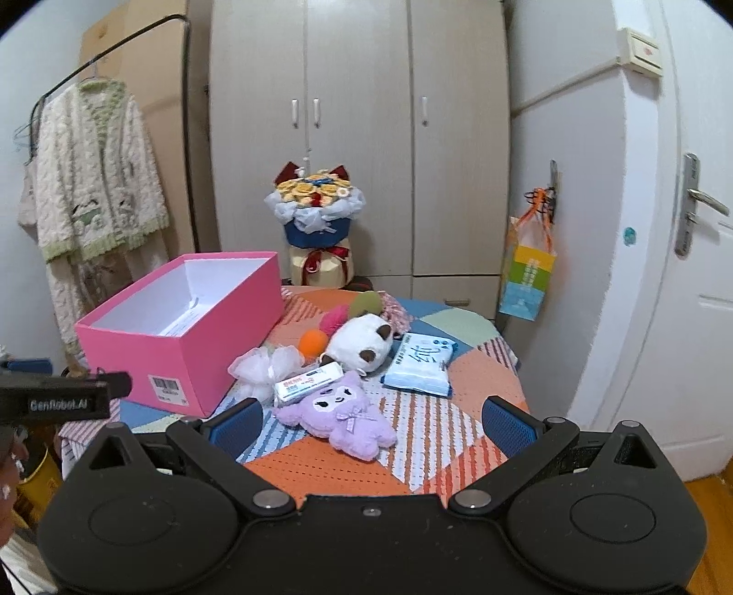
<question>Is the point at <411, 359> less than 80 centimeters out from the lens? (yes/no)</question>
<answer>yes</answer>
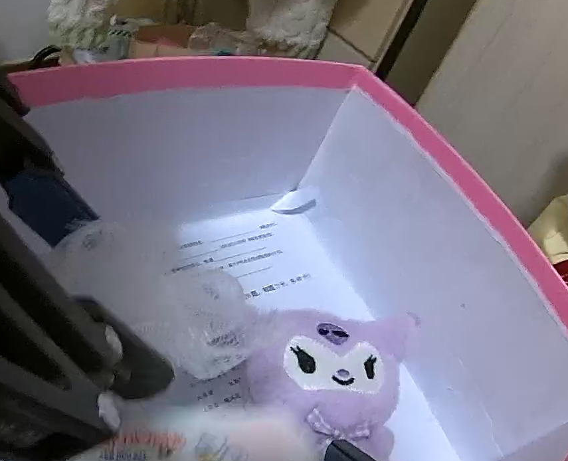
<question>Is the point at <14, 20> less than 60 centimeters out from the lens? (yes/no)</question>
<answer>no</answer>
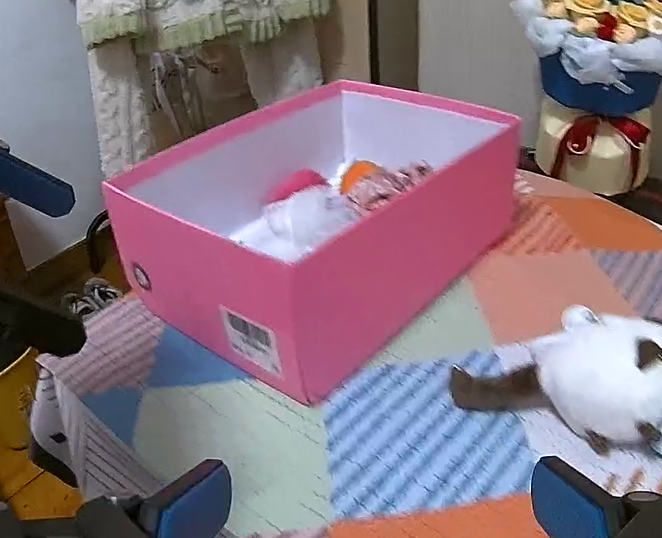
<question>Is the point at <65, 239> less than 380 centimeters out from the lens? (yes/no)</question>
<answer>yes</answer>
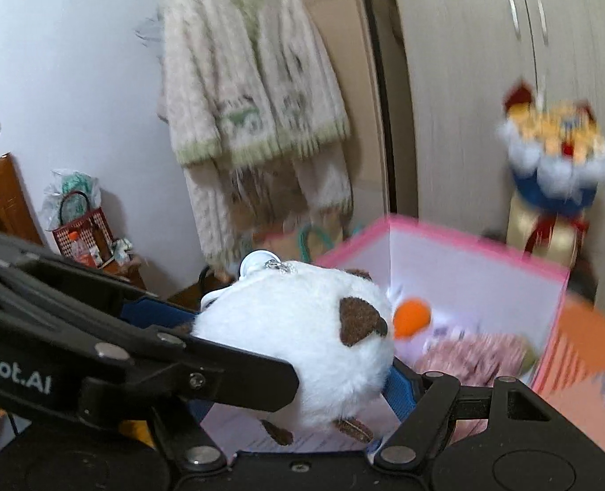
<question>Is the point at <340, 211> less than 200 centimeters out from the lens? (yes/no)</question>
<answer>yes</answer>
